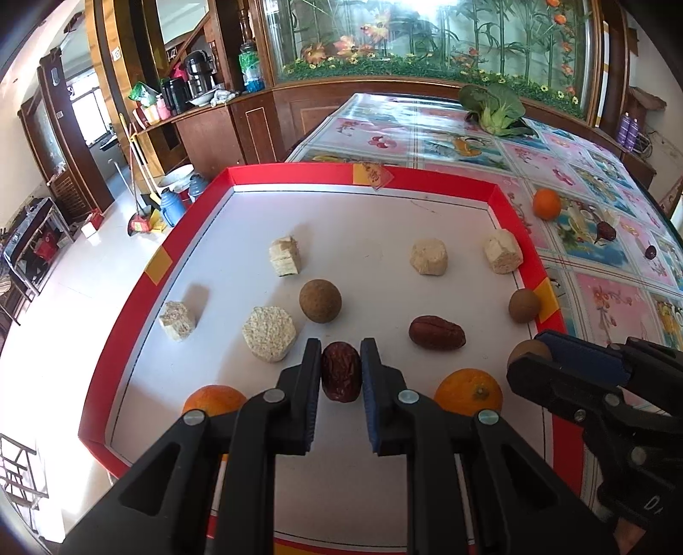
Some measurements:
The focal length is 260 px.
If depth keying removed only the more distant of the small orange seen at (465, 392) and the brown round fruit seen at (319, 297), would the brown round fruit seen at (319, 297) disappear from the picture?
Answer:
yes
With focus locked on the brown round fruit seen at (319, 297), does the small orange seen at (465, 392) sit in front of the focus or behind the focus?
Answer:
in front of the focus
Scanning sideways across the image, starting from which edge, right or left, would the small orange seen at (465, 392) turn up sooner?
Answer:
right
